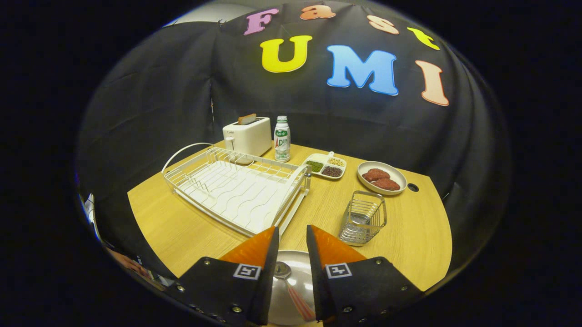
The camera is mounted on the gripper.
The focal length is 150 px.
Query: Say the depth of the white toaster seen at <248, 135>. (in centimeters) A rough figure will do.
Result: about 49 cm
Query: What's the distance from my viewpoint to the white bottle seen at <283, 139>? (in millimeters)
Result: about 521 mm
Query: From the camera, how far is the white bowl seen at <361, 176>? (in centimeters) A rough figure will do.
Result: about 46 cm
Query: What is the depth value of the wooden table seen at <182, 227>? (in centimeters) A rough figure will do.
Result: about 26 cm
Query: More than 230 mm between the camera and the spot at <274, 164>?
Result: yes
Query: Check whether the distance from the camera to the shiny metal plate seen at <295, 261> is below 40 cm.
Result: yes
